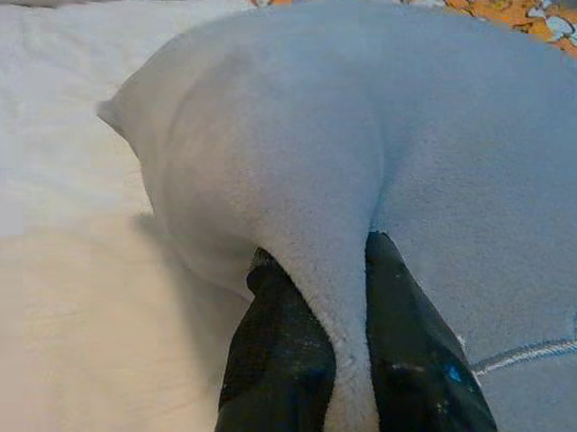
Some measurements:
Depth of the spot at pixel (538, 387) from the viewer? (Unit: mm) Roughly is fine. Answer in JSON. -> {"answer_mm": 88}
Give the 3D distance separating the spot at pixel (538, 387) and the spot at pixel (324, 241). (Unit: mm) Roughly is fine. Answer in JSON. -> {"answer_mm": 59}
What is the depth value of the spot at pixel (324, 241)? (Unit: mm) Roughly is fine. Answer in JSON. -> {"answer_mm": 69}
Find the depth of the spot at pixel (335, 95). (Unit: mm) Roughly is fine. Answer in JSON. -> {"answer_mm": 102}
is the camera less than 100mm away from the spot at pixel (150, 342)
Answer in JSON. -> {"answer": false}
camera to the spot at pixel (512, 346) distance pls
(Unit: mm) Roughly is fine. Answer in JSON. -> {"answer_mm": 92}
